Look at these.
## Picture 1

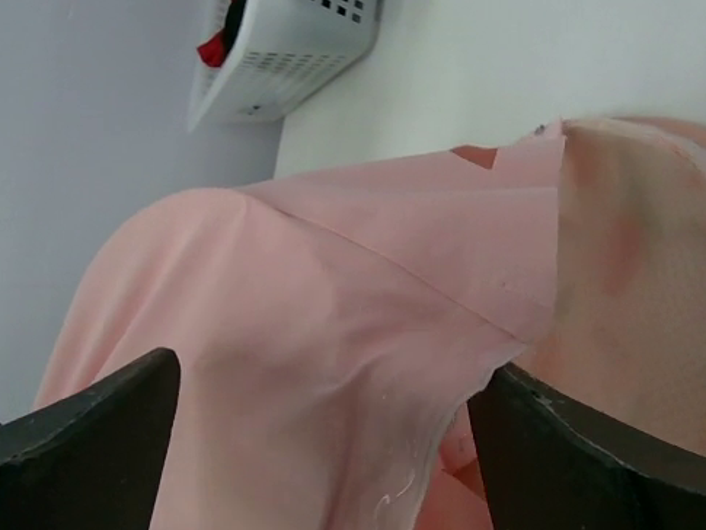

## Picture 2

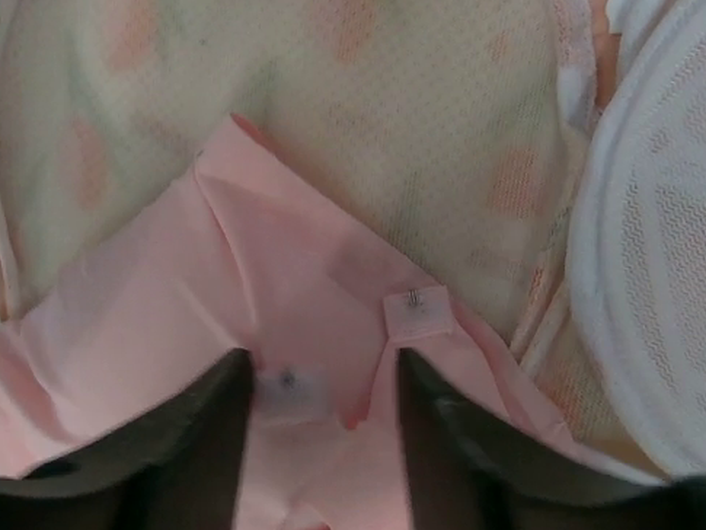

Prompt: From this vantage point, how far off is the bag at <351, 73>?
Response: 16.0 centimeters.

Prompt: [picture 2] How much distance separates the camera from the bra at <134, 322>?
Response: 15.9 centimeters.

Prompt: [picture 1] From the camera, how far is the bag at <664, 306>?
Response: 18.0 centimeters.

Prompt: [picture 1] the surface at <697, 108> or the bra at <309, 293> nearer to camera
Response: The bra at <309, 293>.

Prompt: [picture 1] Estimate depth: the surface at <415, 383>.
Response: 14.5 centimeters.

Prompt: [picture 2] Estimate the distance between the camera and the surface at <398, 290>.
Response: 15.4 centimeters.

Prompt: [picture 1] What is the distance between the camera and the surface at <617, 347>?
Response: 19.3 centimeters.

